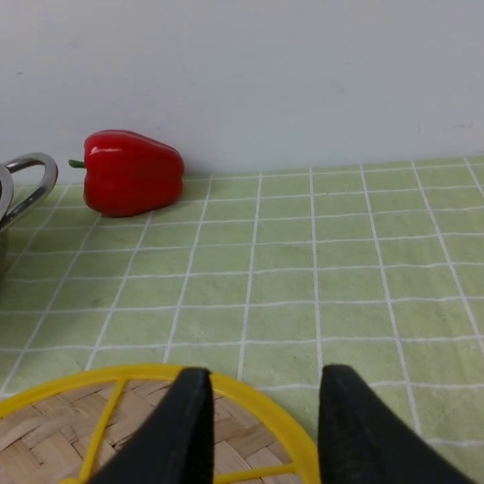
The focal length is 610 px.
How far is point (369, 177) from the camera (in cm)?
51.8
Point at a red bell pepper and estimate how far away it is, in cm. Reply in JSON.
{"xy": [133, 179], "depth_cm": 49.2}
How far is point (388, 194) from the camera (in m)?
0.486
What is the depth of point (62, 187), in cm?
56.7
